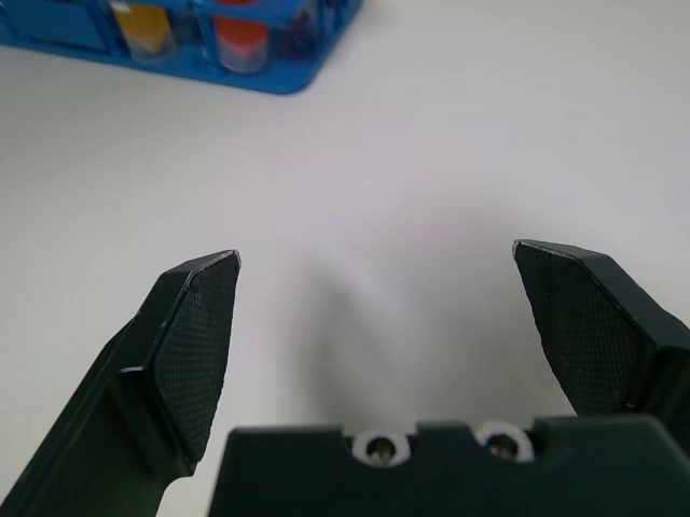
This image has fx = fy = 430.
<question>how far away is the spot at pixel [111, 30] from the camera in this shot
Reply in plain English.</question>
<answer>Relative to the camera, the spot at pixel [111, 30] sits at a depth of 23.6 cm.</answer>
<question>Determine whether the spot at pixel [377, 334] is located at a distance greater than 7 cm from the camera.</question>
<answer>Yes</answer>
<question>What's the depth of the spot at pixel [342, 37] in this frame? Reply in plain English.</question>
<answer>From where the picture was taken, the spot at pixel [342, 37] is about 26.5 cm away.</answer>
